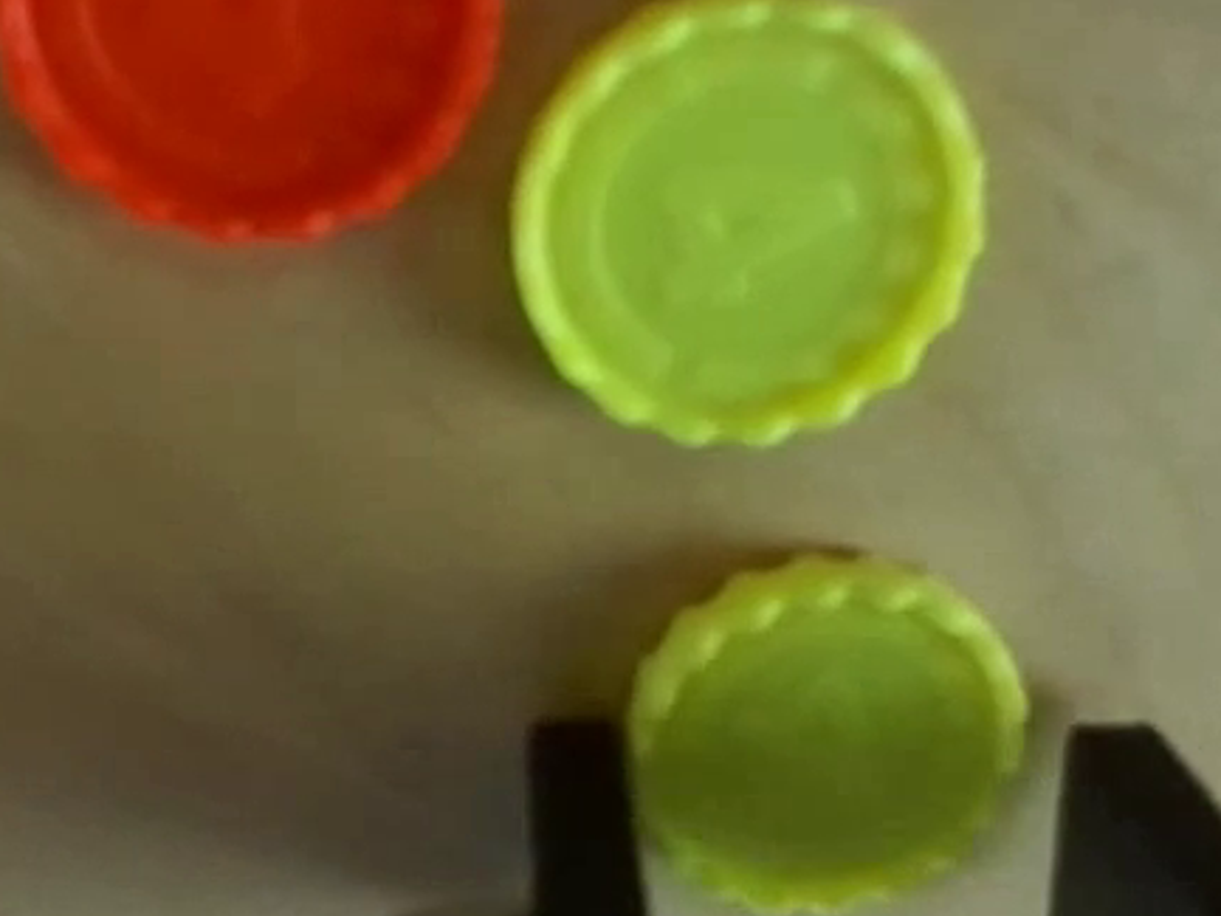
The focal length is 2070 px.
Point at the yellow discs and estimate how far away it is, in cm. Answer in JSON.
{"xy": [833, 742], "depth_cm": 16.5}
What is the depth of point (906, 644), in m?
0.161
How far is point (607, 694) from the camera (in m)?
0.167
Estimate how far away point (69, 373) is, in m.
0.149
